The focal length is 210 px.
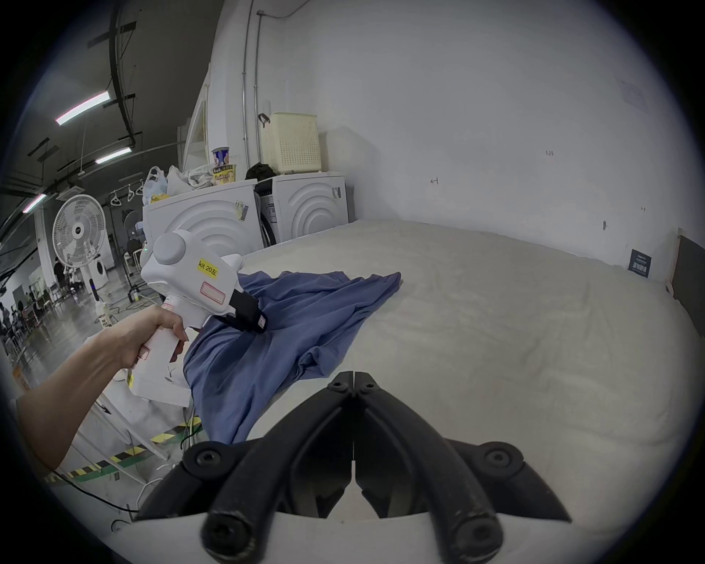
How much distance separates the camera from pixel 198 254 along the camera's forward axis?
0.195 metres

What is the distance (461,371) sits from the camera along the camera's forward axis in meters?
0.231

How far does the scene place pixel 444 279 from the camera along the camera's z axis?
1.478 feet

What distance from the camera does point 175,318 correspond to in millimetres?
180

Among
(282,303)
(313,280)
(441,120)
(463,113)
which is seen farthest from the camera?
(441,120)

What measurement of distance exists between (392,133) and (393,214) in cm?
53.8

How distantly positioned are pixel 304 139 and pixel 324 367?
153.2 cm

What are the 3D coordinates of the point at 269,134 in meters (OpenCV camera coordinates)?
(-0.565, -1.013, 1.120)

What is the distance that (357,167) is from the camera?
53.63 inches

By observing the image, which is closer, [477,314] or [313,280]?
[477,314]

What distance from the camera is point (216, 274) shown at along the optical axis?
0.219 metres

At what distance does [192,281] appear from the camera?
18.8 cm

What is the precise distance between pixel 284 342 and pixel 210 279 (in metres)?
0.138

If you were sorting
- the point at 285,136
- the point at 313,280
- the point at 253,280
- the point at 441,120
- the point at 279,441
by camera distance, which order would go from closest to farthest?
the point at 279,441
the point at 313,280
the point at 253,280
the point at 441,120
the point at 285,136

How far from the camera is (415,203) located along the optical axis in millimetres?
1178

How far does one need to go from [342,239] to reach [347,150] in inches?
37.35

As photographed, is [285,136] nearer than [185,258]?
No

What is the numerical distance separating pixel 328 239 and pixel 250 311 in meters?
0.623

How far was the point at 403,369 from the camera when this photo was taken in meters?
0.250

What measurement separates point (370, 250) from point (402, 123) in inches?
37.26

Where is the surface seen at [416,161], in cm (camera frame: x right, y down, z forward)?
(37.8, -71.4, 106.2)

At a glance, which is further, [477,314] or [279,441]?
[477,314]

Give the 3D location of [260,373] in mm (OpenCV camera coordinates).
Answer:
(-120, 119, 240)
